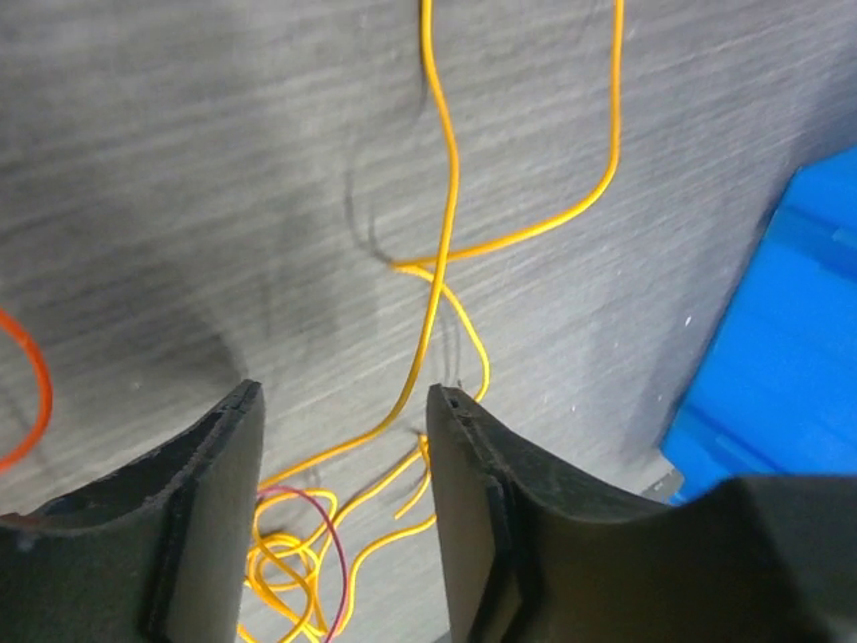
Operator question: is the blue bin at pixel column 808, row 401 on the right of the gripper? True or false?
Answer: true
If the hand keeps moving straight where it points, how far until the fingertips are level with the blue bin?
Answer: 7.4 cm
